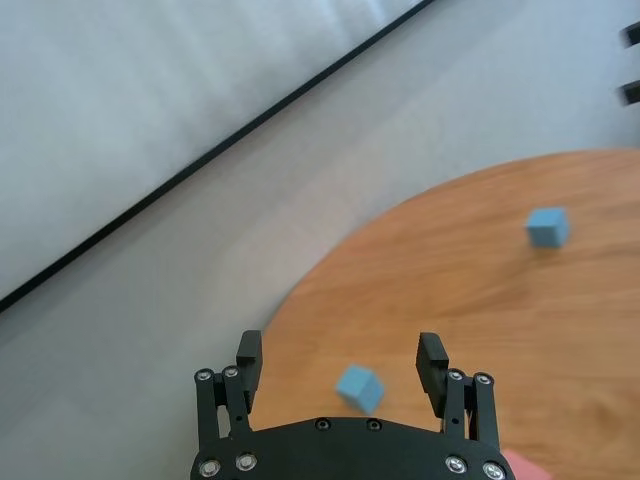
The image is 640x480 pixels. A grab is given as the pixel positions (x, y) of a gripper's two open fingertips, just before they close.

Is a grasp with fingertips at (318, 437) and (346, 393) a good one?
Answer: No

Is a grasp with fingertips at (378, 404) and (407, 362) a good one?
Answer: No

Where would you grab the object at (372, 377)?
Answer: [[355, 419], [382, 376]]

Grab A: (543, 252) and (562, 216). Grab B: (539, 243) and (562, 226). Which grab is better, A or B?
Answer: A

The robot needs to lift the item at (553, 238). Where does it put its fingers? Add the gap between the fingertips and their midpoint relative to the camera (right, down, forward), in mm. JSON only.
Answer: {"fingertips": [[524, 233], [576, 234]], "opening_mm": 52, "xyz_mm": [256, -11, 425]}

